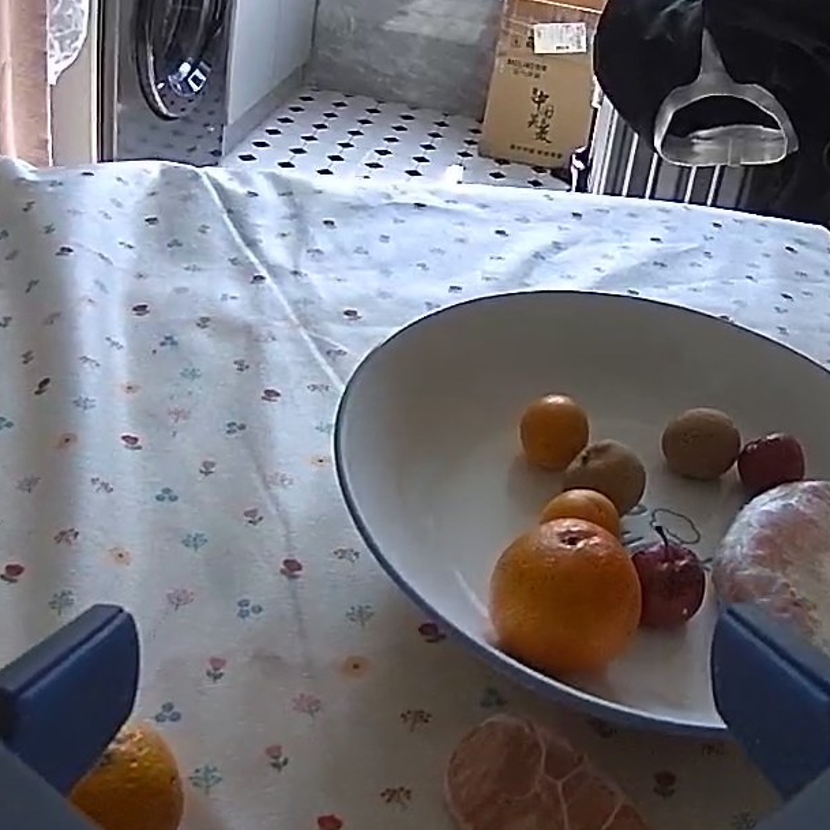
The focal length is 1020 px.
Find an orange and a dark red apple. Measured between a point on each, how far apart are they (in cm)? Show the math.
Orange: at (564, 578), depth ~ 25.8 cm
Dark red apple: at (671, 578), depth ~ 28.5 cm
Offset in the image plane ~ 3.6 cm
Depth offset = 28.5 - 25.8 = 2.7 cm
Total distance = sqrt(offset in the image plane**2 + depth offset**2) = sqrt(3.6**2 + 2.7**2) = 4.5 cm
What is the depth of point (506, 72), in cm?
245.8
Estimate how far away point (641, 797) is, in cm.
24.5
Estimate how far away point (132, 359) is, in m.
0.377
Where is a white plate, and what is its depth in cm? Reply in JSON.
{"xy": [436, 480], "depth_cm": 32.4}
